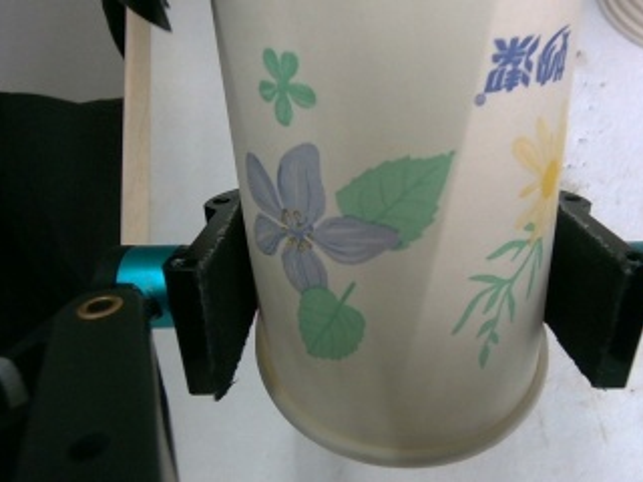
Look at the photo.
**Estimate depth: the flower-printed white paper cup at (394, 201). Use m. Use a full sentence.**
The depth of the flower-printed white paper cup at (394, 201) is 0.066 m.

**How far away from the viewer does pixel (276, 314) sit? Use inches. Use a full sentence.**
The camera sees pixel (276, 314) at a depth of 3.4 in.

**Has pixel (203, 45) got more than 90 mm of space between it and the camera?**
yes

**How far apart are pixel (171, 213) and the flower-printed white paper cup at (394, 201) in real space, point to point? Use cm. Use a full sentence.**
The actual distance between pixel (171, 213) and the flower-printed white paper cup at (394, 201) is close to 14.2 cm.

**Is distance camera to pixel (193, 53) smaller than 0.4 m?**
yes

